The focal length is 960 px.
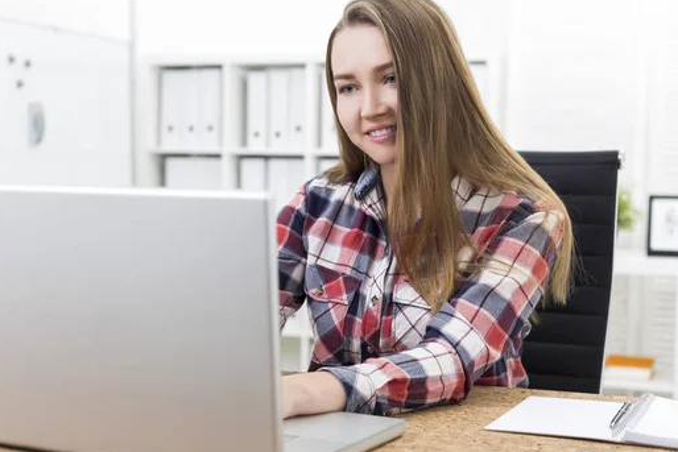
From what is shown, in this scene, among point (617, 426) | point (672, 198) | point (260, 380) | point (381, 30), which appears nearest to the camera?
point (260, 380)

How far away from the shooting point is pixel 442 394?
1181 millimetres

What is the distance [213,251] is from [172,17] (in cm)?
335

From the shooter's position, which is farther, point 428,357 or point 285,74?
point 285,74

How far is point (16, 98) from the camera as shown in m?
3.16

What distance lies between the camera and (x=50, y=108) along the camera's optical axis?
332cm

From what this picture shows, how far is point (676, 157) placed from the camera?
3.34 m

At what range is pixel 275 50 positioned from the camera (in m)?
3.86

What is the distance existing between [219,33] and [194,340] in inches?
128

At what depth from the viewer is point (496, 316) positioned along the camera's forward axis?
4.20ft

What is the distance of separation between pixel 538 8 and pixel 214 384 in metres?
2.90

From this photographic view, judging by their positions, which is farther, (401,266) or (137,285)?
(401,266)

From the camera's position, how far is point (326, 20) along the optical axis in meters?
3.77

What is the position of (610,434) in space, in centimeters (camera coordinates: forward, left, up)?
(102, -29, -22)

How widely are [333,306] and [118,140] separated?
7.80 feet

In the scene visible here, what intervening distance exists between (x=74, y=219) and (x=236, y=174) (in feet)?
9.11

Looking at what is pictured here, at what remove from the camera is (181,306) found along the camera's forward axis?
2.64ft

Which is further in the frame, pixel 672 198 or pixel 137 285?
pixel 672 198

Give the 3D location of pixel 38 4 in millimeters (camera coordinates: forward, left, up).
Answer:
(3415, 1059, 782)

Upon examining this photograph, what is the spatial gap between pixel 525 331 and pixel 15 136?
2110mm

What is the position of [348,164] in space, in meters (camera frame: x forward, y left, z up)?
(1.62, -0.02, 0.10)

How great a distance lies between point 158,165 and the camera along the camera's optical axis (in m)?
3.71

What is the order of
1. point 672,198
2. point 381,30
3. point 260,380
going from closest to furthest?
point 260,380
point 381,30
point 672,198
